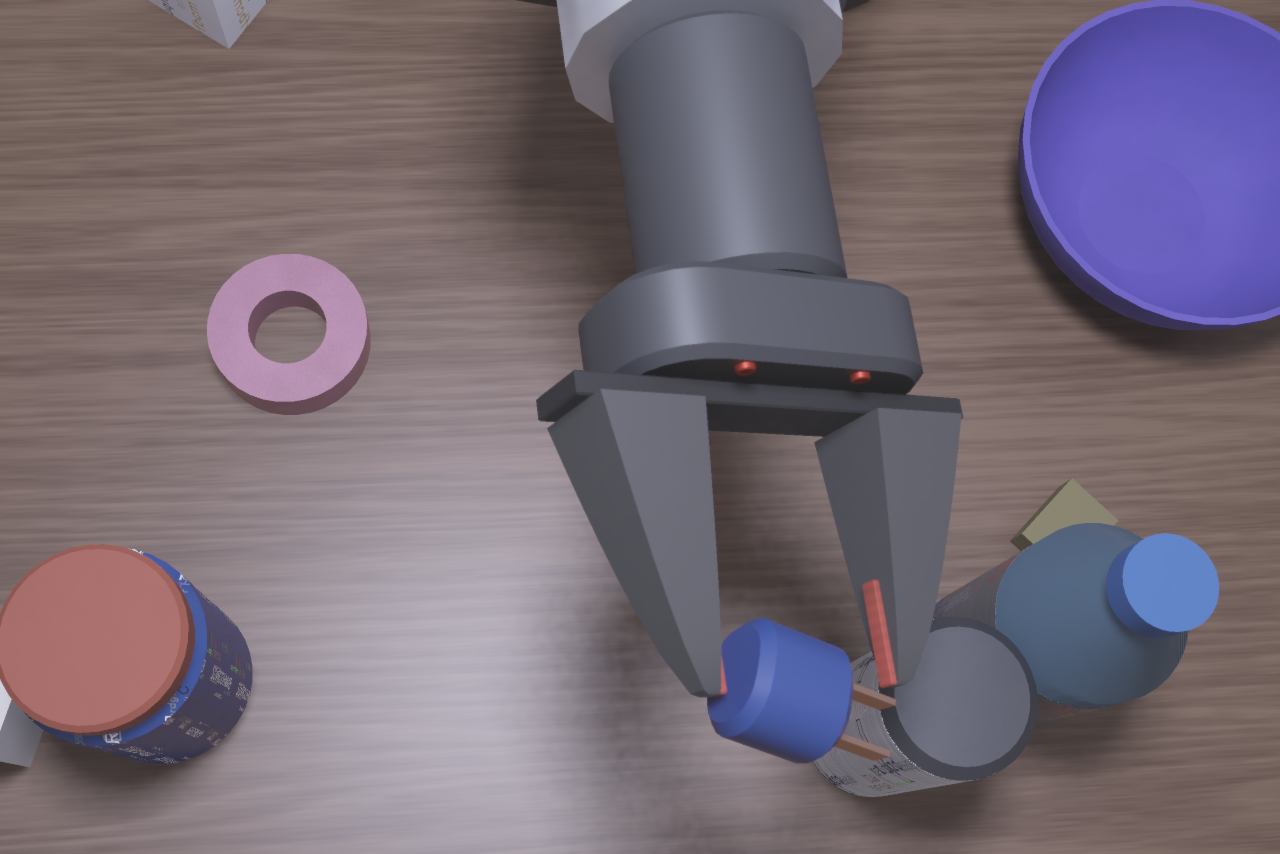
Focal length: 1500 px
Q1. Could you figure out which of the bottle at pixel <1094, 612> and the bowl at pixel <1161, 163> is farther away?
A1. bowl

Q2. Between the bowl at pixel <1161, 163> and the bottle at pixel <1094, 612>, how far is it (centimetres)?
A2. 30.2

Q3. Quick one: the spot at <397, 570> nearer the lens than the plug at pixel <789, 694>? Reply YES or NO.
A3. NO.

